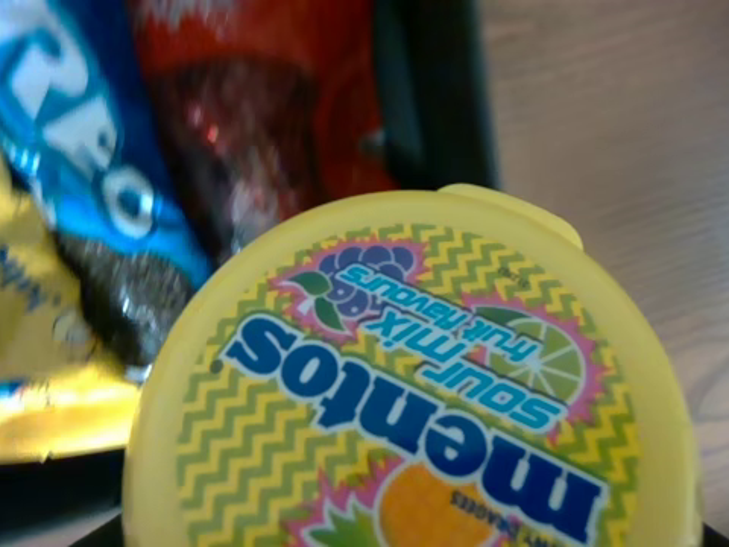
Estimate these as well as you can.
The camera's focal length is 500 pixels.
Question: How far into the scene is the point seen at (439, 91), counting from the camera? [m] Just the number.
Answer: 0.179

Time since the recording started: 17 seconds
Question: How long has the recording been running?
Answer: 17 seconds

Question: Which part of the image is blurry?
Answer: The background packets and table

Question: How far into the scene is the wooden table seen at (705, 183), counting from the camera? [m] Just the number.
Answer: 0.214

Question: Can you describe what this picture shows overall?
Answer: A round yellow Mentos container with fruit pictures on its lid fills the lower part of the view. Behind it, blue, red and yellow shiny packets sit in a black tray. A brown wood-look surface is visible on the right.

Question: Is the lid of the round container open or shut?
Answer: The lid is shut.

